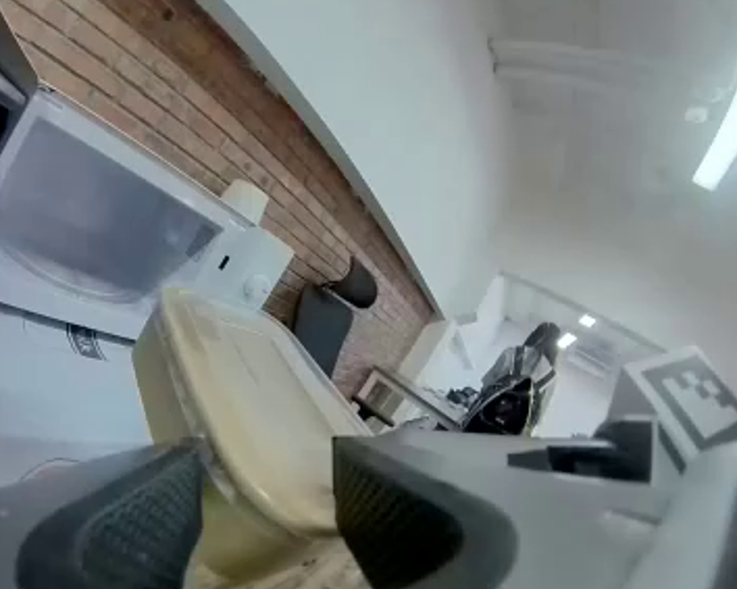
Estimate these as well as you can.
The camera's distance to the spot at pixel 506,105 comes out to 2.26 meters.
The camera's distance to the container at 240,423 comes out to 0.12 meters.
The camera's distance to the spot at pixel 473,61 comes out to 1.59 meters.
